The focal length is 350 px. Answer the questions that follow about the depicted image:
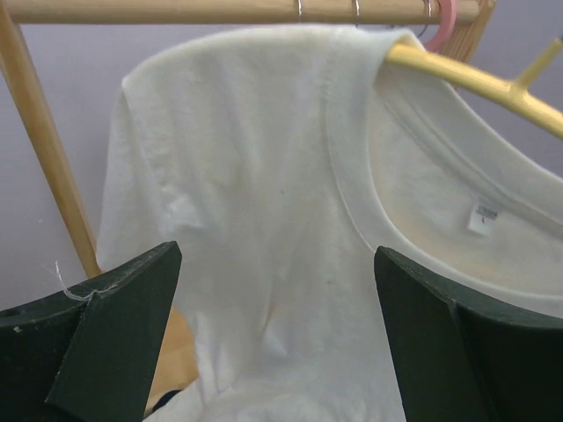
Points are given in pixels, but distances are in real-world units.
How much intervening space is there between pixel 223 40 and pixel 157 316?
134 millimetres

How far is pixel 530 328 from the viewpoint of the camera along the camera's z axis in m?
0.059

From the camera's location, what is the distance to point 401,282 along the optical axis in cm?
11.7

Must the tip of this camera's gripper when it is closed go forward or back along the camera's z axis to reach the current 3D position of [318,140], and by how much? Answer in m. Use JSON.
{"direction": "forward", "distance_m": 0.020}

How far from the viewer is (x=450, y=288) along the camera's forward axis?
0.095 m

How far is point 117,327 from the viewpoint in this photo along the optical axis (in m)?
0.093

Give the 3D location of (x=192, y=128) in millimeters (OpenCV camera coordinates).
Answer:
(-53, -50, 205)

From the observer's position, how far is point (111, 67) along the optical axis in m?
0.471

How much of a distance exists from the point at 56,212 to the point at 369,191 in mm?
538

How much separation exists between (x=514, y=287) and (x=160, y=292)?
0.171 meters

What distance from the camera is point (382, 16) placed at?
37.6 centimetres

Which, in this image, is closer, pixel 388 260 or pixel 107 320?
pixel 107 320

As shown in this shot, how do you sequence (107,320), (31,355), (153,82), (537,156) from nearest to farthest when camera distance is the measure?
(31,355)
(107,320)
(153,82)
(537,156)

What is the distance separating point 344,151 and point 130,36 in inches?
17.12

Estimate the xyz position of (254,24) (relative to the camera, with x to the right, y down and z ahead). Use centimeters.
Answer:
(-2.5, -17.5, 31.8)

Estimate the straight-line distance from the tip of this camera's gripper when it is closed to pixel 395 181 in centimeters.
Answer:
7.0

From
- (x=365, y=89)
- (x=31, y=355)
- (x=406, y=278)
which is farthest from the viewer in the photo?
(x=365, y=89)

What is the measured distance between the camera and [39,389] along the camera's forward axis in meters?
0.065

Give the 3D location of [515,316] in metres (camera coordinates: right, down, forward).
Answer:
(0.051, 0.022, 0.073)

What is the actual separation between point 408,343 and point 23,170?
0.553 metres

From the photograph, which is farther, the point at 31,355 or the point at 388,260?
the point at 388,260

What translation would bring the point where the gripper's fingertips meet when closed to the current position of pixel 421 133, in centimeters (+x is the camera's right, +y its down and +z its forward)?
(6.6, -5.3, 0.7)

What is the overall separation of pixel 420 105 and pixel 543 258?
0.096 m

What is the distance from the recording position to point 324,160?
17.4 cm

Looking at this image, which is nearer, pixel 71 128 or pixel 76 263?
pixel 71 128

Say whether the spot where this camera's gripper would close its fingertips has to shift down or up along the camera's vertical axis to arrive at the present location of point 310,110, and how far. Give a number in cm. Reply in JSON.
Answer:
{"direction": "up", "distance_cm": 6.6}

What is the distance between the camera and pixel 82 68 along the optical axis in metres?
0.452
